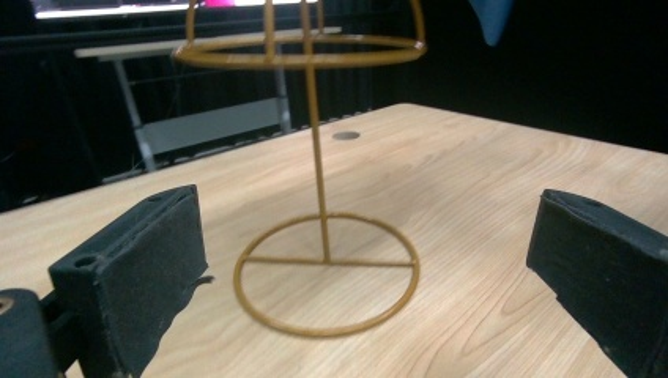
Work out how far the surface at (188, 279) is from the surface at (426, 81). [inches] about 68.2 inches
i need the depth for the surface at (426, 81)
[inches] about 65.1 inches
Which has the lower depth value, the surface at (70, 101) or the surface at (188, 279)? the surface at (188, 279)
the depth at the surface at (328, 177)? [inches] about 18.4 inches
I want the one farther from the camera, the surface at (131, 151) or the surface at (268, 249). the surface at (131, 151)
